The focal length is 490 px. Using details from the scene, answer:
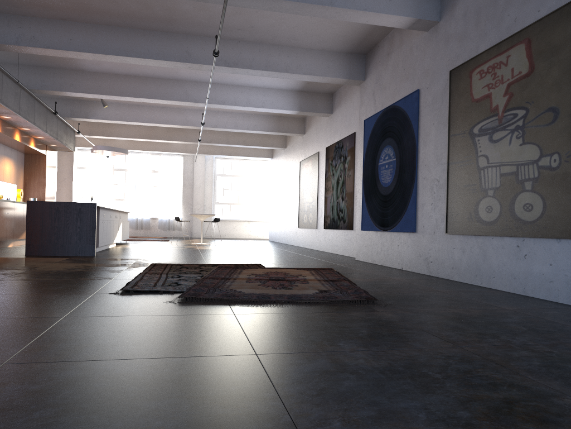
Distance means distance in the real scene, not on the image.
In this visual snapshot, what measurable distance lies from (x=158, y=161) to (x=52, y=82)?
1165 cm

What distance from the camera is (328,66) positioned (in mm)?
9363

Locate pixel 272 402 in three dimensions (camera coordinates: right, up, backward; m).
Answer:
(-0.12, -0.63, -1.76)

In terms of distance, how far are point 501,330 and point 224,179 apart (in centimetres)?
2102

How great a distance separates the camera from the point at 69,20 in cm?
825

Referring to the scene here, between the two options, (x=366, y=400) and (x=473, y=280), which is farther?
(x=473, y=280)

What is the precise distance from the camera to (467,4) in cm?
608

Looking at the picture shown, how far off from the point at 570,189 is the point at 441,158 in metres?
2.38

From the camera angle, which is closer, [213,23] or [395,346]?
[395,346]

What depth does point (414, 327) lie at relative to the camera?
316 cm

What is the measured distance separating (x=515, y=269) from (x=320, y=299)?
224 centimetres

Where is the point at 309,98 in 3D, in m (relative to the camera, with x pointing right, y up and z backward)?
(0.06, 3.14, -12.25)

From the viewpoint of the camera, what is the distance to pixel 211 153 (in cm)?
2018

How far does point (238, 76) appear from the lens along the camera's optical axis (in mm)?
11102

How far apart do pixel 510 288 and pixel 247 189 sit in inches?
757

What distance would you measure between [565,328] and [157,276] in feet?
13.4

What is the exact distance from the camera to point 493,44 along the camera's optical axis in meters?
5.53

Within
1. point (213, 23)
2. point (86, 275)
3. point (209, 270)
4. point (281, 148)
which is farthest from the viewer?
point (281, 148)

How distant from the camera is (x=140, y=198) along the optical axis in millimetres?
22026

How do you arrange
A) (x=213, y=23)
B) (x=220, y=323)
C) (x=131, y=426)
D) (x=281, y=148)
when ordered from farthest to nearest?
(x=281, y=148) > (x=213, y=23) > (x=220, y=323) > (x=131, y=426)

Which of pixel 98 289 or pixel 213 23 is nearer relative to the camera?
pixel 98 289

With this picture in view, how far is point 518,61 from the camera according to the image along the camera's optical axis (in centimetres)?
509

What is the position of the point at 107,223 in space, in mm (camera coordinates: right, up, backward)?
(-4458, 36, -11082)
